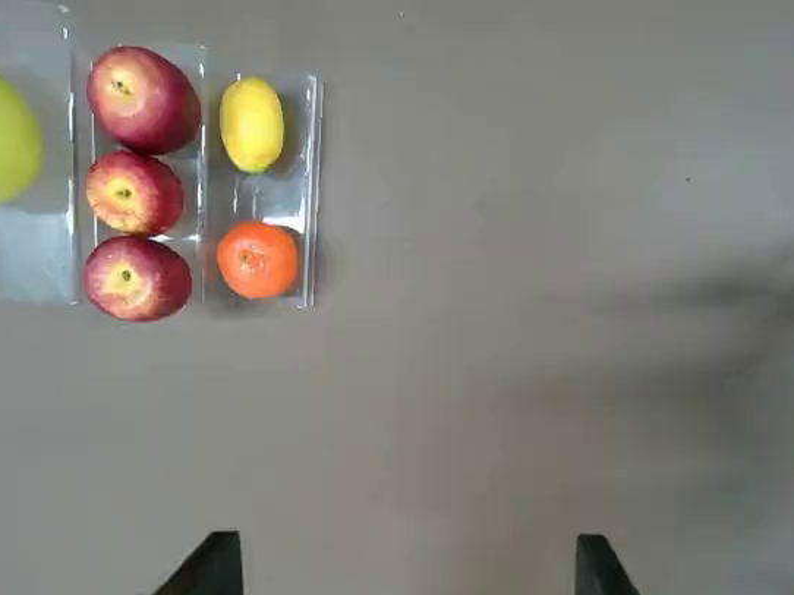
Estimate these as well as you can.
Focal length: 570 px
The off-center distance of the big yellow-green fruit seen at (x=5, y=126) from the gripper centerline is thirty centimetres to the left.
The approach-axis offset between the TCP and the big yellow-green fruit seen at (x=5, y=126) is twenty-six centimetres.
